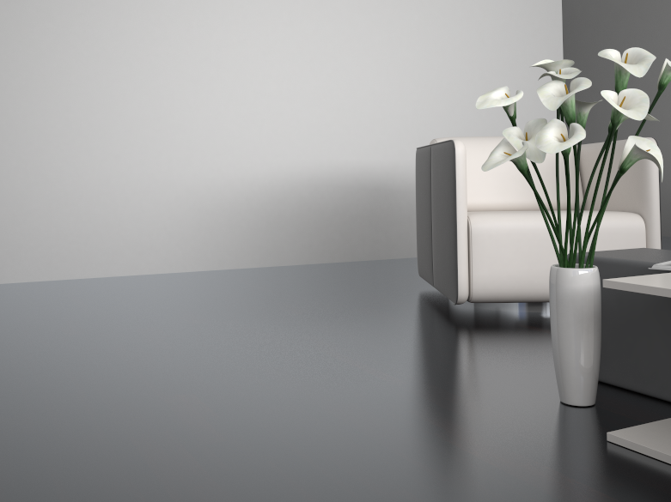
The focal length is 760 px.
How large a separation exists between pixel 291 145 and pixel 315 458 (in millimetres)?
3198

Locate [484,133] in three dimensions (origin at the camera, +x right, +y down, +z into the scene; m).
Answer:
(1.02, -0.80, 5.15)

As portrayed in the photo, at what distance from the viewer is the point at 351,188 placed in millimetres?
4710

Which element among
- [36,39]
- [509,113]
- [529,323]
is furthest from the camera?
[36,39]

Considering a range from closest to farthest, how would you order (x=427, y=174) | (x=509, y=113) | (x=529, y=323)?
(x=509, y=113)
(x=529, y=323)
(x=427, y=174)

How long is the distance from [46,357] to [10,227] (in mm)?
1803

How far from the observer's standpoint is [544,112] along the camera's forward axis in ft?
17.7

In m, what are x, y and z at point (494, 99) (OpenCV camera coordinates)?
(0.36, -0.34, 1.68)

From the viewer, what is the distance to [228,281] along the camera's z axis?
3859 mm

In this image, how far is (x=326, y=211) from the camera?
464 cm

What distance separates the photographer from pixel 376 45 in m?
4.71

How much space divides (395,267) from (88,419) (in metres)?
2.91

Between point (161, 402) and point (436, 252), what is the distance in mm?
1606

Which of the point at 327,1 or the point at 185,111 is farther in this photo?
the point at 327,1

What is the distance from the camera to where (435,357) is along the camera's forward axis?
226cm

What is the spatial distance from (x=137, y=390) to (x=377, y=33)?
11.1 feet

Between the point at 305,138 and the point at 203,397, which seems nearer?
the point at 203,397

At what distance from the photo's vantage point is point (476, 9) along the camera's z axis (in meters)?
5.05

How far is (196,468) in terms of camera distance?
1.42 meters

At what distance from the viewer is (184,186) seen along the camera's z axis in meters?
4.21

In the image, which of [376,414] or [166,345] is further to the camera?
[166,345]

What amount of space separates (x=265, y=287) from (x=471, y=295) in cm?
116

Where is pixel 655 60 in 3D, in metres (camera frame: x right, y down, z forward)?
(2.71, -1.61, 6.40)
